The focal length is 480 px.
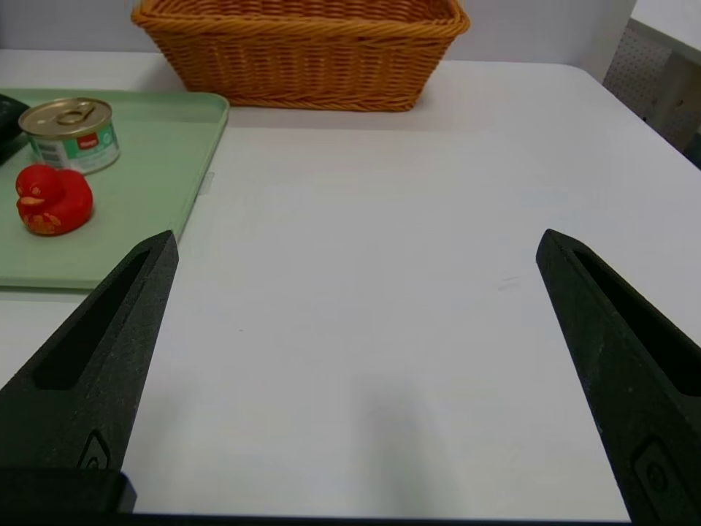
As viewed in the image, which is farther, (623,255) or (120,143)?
(120,143)

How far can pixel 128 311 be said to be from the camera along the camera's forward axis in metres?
0.087

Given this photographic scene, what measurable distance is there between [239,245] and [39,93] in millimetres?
311

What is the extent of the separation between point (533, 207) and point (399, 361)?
18.0 centimetres

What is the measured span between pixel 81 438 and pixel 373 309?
204 millimetres

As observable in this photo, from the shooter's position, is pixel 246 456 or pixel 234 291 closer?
pixel 246 456

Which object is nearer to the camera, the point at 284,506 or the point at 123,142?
the point at 284,506

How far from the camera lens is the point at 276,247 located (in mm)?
299

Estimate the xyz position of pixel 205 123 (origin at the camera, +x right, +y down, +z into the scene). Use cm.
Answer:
(-13.2, -12.7, 42.2)

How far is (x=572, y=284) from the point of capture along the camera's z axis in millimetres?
107

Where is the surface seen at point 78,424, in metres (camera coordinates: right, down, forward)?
(-0.039, 0.024, 0.065)

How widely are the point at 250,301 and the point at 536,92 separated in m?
0.428

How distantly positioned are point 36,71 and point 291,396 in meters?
0.533

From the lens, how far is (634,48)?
3.090 ft

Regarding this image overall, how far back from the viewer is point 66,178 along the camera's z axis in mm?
294

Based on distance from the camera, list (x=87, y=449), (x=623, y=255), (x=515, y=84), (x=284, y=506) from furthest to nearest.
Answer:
(x=515, y=84)
(x=623, y=255)
(x=284, y=506)
(x=87, y=449)

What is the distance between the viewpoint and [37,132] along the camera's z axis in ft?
1.046

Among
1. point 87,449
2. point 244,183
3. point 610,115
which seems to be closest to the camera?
point 87,449

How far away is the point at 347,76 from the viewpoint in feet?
1.414

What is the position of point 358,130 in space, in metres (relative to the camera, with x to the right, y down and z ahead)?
(0.007, -0.121, 0.435)

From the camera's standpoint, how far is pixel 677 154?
43.3 centimetres

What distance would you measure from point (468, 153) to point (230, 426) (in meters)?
0.305

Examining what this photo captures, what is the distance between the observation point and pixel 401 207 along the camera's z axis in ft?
1.121
